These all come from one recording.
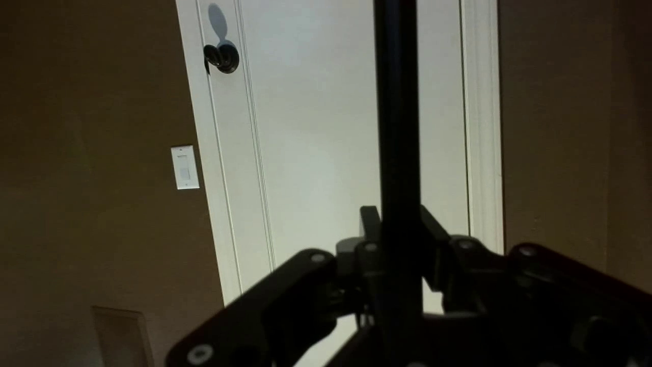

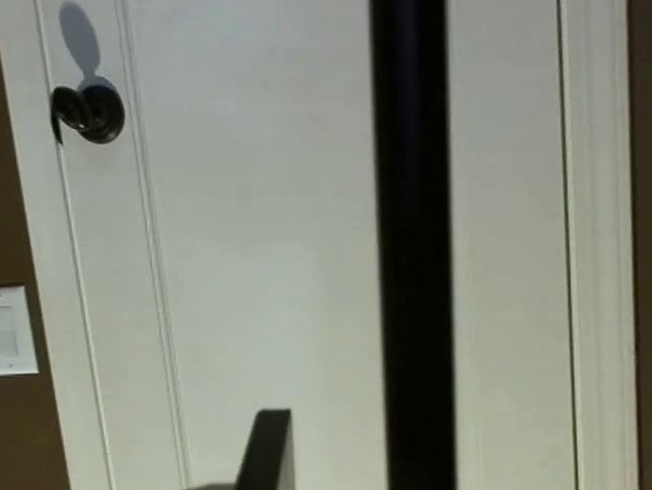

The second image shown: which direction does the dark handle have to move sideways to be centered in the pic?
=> Right
